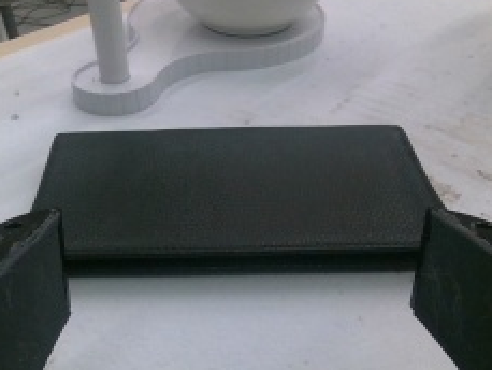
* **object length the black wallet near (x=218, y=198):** 186 mm
